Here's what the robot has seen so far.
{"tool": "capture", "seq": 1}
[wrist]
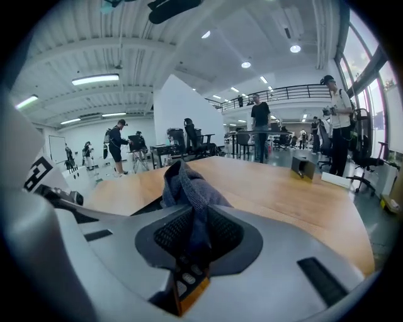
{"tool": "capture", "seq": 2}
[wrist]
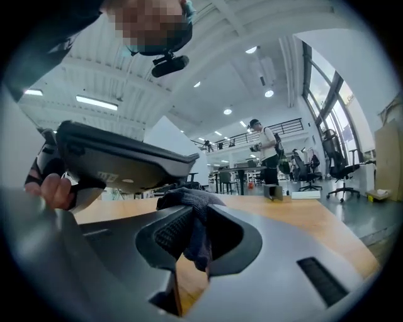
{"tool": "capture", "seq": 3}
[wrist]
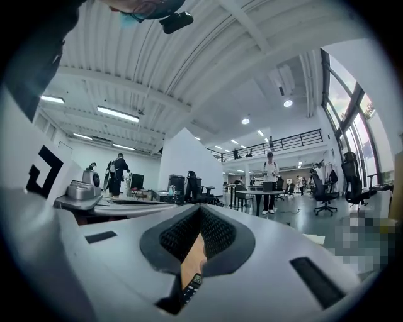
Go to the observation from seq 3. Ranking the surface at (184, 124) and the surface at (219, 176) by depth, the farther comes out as the surface at (219, 176).
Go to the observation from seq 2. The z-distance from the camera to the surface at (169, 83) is 1.69 metres.
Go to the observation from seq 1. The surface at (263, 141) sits 1.21 metres from the camera.
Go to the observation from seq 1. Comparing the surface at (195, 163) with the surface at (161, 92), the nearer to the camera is the surface at (195, 163).
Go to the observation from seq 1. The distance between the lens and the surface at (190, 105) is 3.59 metres.
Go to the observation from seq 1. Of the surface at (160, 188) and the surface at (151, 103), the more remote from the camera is the surface at (151, 103).
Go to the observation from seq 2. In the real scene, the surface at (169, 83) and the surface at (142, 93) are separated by 0.75 metres, point to point.
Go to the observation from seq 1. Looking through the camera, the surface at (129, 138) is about 2.45 metres away.
